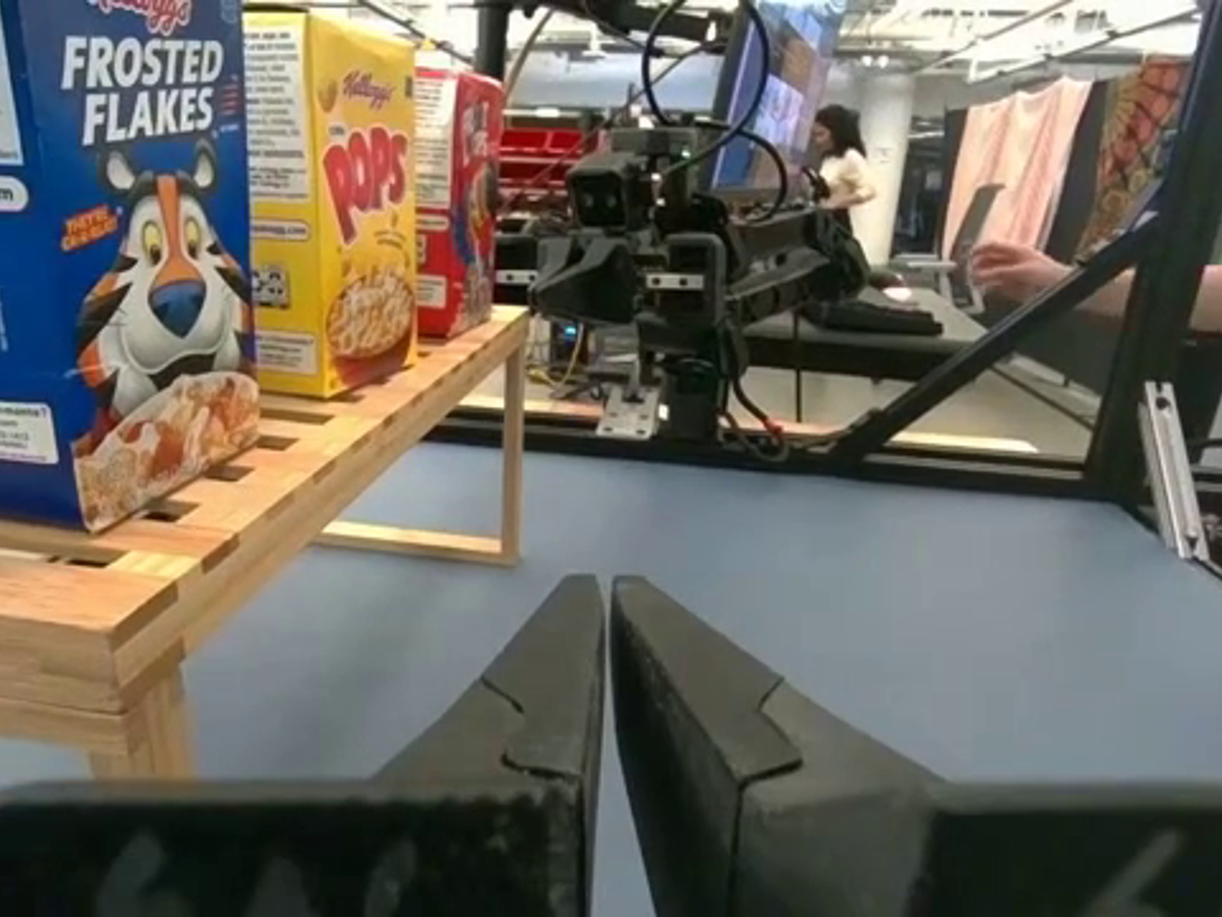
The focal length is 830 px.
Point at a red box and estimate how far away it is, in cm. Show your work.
Position in the image: (459, 98)
Endpoints: (458, 75), (458, 332)
Apparent size = 332 - 75 = 257 px
Actual size ≈ 11.3 cm
Depth = focal length * actual size / apparent size = 830 * 11.3 / 257 = 36.5 cm
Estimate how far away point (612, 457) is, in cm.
76.4
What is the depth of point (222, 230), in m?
0.203
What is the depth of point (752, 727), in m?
0.066
